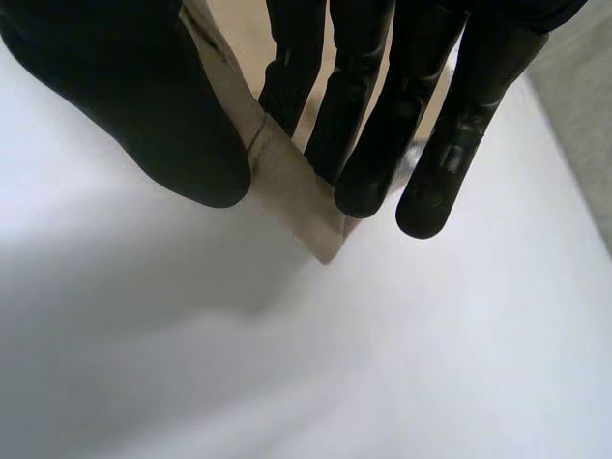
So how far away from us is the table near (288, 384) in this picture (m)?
I'd estimate 0.215 meters.

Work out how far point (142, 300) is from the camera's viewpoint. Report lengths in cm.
It's roughly 18.8 centimeters from the lens.

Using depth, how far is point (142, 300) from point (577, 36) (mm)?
About 724 millimeters.

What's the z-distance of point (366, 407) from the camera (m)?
Maybe 0.240 meters.

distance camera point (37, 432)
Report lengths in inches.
Close to 6.0 inches.

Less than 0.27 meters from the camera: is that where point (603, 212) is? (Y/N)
N

